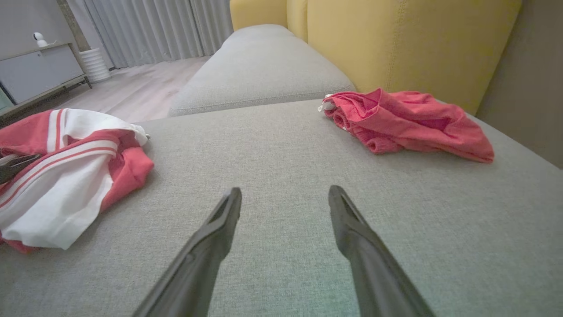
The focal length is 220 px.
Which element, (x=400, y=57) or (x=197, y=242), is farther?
(x=400, y=57)

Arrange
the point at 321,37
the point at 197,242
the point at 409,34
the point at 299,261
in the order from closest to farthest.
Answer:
the point at 197,242
the point at 299,261
the point at 409,34
the point at 321,37

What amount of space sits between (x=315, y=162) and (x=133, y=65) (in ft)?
13.792

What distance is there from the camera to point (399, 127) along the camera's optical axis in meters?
0.225

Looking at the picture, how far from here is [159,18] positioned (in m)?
2.979

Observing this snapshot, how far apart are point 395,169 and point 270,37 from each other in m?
1.408

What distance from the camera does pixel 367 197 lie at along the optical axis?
0.666 ft

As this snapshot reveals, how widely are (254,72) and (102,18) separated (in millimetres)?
3819

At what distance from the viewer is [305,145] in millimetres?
276

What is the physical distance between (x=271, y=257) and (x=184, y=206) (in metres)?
0.102

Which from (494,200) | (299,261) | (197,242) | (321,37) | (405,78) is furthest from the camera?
(321,37)

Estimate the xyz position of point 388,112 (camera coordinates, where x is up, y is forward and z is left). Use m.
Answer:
(0.064, 0.217, -0.108)

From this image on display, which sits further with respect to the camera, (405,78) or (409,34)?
(405,78)

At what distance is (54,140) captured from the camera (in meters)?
0.222

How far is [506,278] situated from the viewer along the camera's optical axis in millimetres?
141

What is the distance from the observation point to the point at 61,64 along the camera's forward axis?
2.055 m

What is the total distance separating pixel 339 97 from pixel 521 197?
214 mm

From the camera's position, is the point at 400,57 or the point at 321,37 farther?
the point at 321,37

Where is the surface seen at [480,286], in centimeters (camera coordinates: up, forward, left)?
(-7.5, 14.0, -13.4)

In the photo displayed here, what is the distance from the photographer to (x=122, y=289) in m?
0.158

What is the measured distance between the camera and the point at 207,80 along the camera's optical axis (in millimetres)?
660

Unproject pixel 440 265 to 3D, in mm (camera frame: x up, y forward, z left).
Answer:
(-65, 153, -115)

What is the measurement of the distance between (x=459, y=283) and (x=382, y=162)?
0.132 metres
